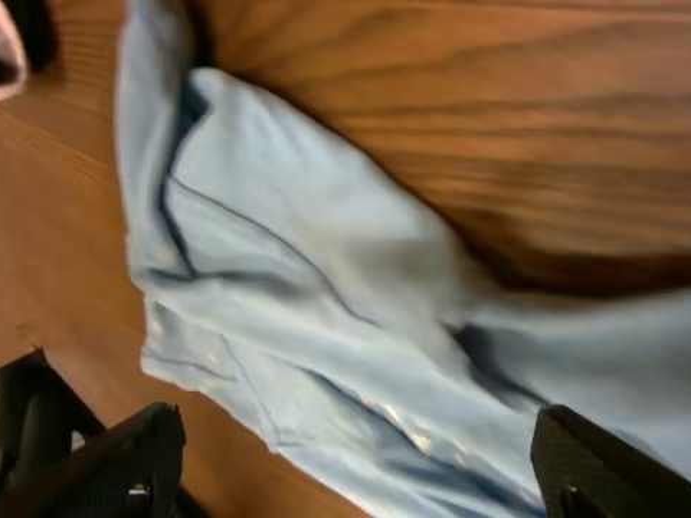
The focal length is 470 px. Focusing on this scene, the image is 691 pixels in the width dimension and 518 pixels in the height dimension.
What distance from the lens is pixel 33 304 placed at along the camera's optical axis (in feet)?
2.301

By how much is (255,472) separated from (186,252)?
0.218 m

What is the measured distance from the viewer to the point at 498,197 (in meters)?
0.167

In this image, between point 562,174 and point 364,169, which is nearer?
point 562,174

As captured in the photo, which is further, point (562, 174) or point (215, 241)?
point (215, 241)

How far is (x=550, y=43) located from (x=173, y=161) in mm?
181

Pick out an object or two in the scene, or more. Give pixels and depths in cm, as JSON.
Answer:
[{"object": "wrinkled shirt", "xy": [331, 301], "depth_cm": 20.9}]

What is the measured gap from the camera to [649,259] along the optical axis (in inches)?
5.52

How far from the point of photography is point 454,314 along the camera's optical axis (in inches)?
7.15

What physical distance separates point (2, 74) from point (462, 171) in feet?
1.268

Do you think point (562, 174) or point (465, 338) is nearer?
point (562, 174)

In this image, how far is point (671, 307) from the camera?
13.8 centimetres

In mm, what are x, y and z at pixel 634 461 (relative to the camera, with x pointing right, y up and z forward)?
(42, -29, 66)

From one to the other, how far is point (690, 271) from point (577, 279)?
1.27 inches

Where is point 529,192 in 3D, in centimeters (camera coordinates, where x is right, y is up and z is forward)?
(6.3, 2.3, 15.8)

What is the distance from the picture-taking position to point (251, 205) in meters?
0.228

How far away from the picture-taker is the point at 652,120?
0.128 metres

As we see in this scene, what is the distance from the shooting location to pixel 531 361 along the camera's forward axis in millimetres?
175
